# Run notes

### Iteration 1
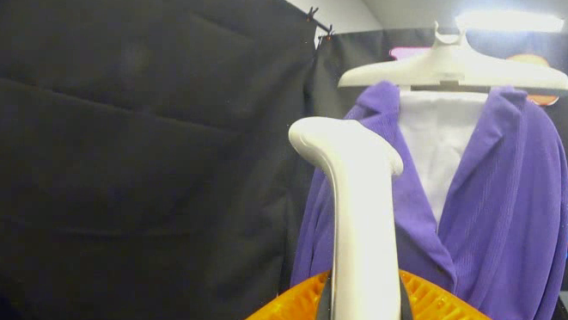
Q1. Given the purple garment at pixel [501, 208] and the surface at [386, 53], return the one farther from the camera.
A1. the surface at [386, 53]


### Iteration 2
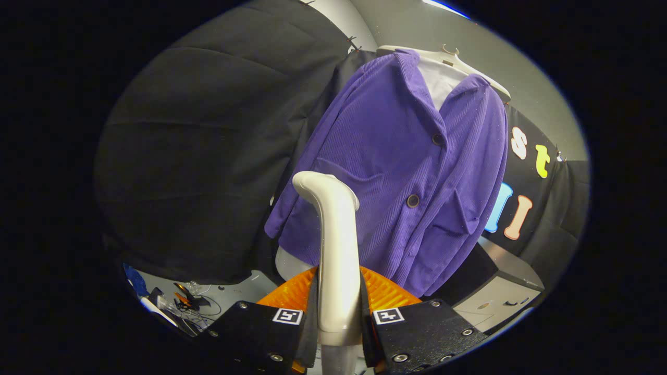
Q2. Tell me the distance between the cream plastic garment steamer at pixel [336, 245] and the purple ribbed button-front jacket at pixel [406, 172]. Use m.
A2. 0.186 m


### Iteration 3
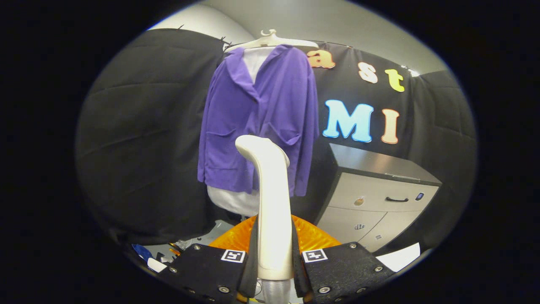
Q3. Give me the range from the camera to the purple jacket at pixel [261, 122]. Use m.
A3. 0.368 m

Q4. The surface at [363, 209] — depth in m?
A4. 0.363 m

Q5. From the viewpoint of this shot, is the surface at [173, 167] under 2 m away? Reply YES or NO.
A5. YES

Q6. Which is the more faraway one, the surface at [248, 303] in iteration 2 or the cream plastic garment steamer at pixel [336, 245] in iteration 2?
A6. the cream plastic garment steamer at pixel [336, 245] in iteration 2

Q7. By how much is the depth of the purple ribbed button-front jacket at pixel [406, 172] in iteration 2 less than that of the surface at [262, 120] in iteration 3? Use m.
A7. 0.115 m

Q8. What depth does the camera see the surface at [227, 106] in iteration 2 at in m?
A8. 0.487 m

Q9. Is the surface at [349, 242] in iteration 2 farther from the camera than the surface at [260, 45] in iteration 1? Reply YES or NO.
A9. NO

